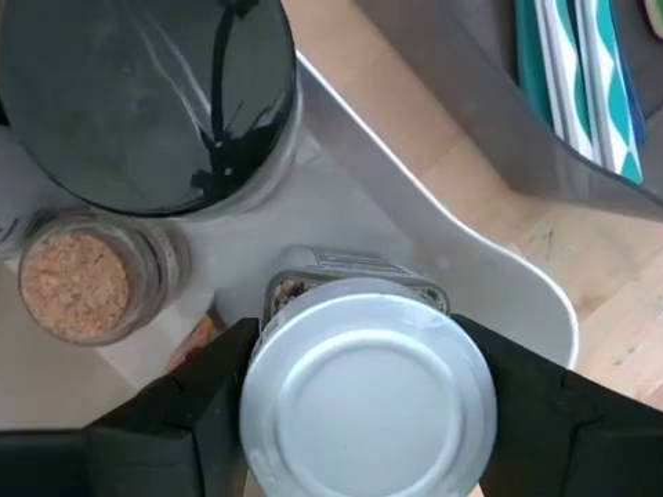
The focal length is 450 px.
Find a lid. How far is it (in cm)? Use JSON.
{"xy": [368, 398], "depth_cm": 7.3}
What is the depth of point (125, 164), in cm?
6.7
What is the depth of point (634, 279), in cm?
18.9
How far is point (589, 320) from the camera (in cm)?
19.1
